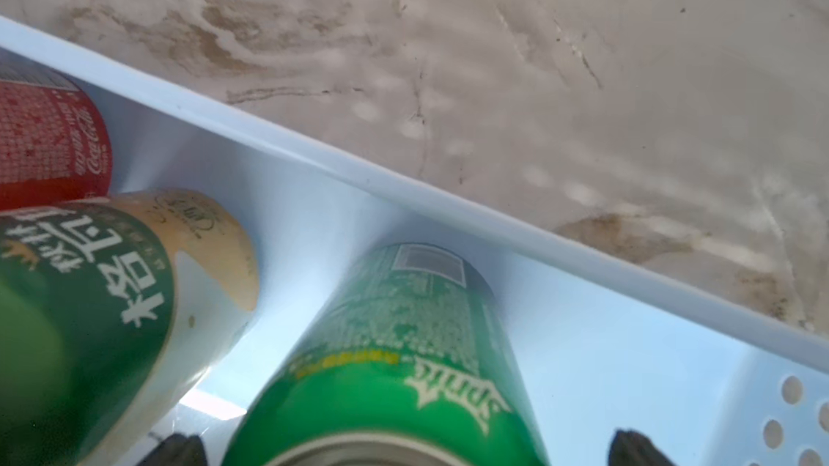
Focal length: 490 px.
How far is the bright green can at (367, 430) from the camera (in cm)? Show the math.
Real span: about 5.1 cm
Endpoints: (237, 430), (538, 430)
Apparent span = 538 - 237 = 301 px
Distance = focal length * real span / apparent span = 490 * 5.1 / 301 = 8.3 cm
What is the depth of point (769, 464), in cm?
15.7
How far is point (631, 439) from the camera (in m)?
0.090
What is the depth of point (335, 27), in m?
0.186
